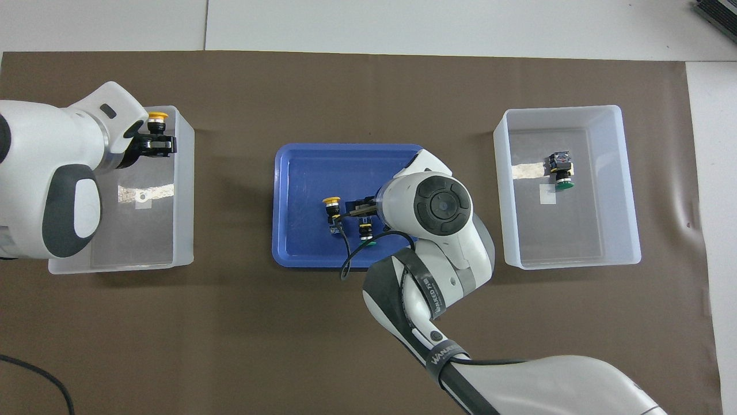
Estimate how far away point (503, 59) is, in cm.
93.2
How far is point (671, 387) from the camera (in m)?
0.834
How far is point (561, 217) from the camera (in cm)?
88.4
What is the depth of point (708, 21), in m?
0.947
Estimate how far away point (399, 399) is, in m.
0.825
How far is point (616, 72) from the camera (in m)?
0.929
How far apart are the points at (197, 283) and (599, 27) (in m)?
1.105
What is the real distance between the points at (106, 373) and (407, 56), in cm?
95.4
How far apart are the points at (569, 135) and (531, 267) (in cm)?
31.6
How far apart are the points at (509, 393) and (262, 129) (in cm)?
73.2
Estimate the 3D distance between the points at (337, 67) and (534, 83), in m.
0.464
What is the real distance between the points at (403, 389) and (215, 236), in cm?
51.9
